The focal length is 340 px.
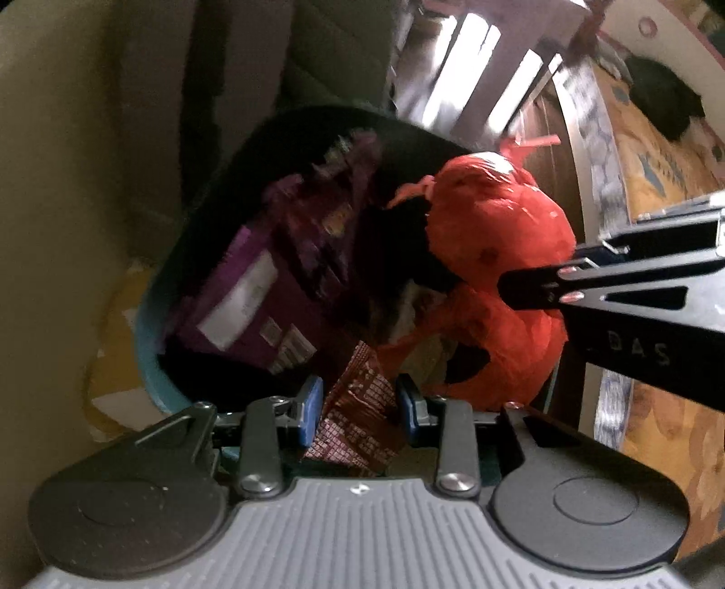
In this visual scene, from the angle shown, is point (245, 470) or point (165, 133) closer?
point (245, 470)

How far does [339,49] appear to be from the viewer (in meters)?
0.25

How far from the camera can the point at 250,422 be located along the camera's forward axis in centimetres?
8.4

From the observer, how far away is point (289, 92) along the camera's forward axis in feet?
0.93

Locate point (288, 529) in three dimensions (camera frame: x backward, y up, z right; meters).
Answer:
(-0.048, -0.039, -0.013)

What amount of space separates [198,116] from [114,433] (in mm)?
415

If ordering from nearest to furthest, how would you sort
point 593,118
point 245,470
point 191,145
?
1. point 245,470
2. point 191,145
3. point 593,118

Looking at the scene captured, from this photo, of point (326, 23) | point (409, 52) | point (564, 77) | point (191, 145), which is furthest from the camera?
point (409, 52)

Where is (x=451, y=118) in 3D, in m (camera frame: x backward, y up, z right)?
(-1.157, 0.717, 0.330)

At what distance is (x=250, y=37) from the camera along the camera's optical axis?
222 mm

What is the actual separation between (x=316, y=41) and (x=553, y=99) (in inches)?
57.59

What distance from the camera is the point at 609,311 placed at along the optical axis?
0.271ft

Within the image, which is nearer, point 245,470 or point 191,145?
point 245,470

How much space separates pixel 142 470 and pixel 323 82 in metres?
0.34

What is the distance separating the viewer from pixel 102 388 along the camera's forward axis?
328 mm

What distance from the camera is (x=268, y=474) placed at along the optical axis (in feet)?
0.21

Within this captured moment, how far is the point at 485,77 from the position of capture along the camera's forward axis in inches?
19.05

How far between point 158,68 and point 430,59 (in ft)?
4.94

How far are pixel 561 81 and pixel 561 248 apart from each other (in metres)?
1.51

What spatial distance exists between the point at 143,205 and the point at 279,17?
26.9 cm

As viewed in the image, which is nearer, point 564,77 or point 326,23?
point 326,23

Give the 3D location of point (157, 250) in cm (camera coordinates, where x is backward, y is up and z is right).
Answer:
(-38.8, 7.0, -27.7)

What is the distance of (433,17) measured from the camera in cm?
113.0
